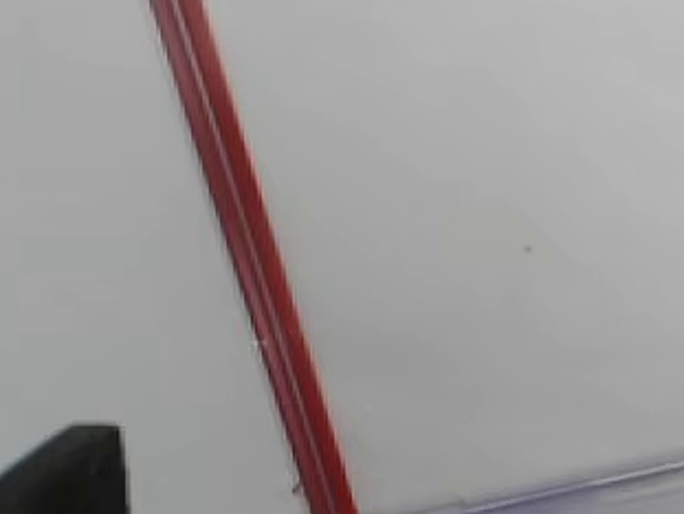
the surface at 183,313–the surface at 210,512 distance ... 5.0 centimetres.
the surface at 460,157 range from camera ... 23.0 centimetres.
the surface at 335,240 depth value ... 23.8 centimetres.
the surface at 317,468 distance from viewpoint ... 25.4 centimetres.
the surface at 460,157 to the surface at 405,433 dist ... 6.7 centimetres.
the surface at 210,45 depth ... 22.9 centimetres.
